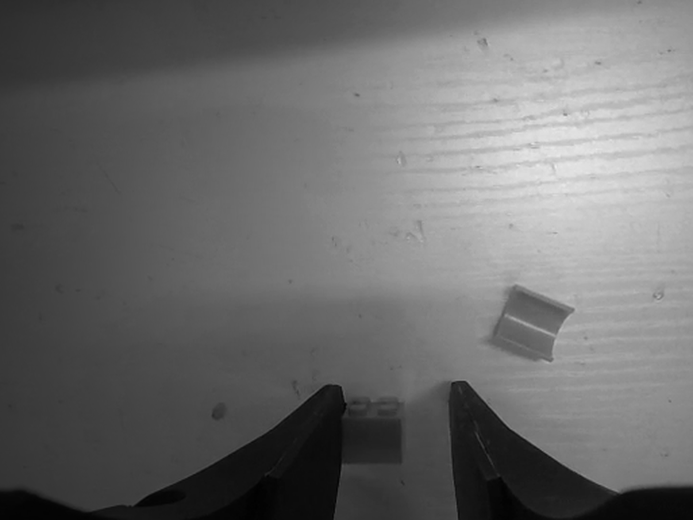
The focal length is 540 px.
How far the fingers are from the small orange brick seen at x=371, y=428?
1.3cm in a straight line.
